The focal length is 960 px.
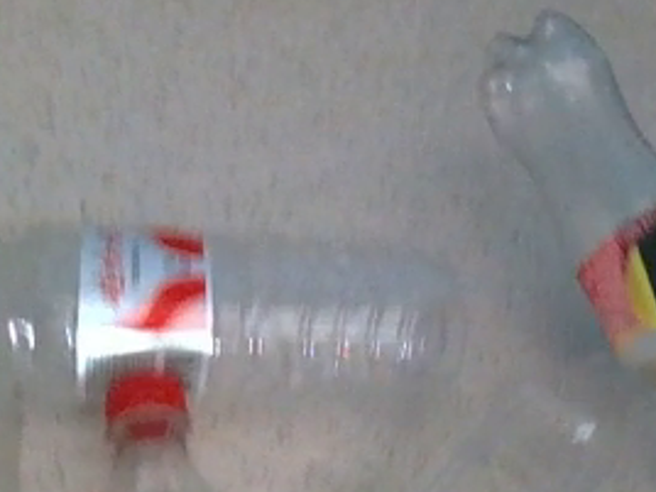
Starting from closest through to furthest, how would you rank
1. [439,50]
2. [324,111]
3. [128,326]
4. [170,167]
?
1. [128,326]
2. [170,167]
3. [324,111]
4. [439,50]

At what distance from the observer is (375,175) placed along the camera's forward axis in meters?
0.51

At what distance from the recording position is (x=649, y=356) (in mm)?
377

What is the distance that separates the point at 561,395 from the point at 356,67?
0.23m

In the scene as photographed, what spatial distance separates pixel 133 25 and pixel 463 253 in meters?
0.22

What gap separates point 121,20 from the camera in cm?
54.3

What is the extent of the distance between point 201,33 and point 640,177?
26.6cm

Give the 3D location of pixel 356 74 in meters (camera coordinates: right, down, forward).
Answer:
(0.017, -0.097, 0.559)

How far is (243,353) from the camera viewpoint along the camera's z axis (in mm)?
366

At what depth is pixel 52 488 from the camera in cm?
36.9

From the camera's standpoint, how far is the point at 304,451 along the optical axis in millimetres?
401

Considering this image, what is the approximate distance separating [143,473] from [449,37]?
365mm

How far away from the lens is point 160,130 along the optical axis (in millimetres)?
498

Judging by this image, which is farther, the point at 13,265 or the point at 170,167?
the point at 170,167

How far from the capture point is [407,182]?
51.4 cm

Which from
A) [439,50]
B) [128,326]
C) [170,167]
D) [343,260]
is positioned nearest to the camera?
[128,326]

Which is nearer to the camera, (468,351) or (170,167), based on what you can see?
(468,351)

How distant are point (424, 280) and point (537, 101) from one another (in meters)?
0.10

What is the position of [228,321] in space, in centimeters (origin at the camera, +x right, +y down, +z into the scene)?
(-3.7, 2.9, 36.3)

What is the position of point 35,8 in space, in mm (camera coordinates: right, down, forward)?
(-155, -125, 534)

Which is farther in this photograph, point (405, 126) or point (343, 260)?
point (405, 126)

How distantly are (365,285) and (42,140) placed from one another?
18.8 centimetres

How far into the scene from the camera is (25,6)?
0.53m
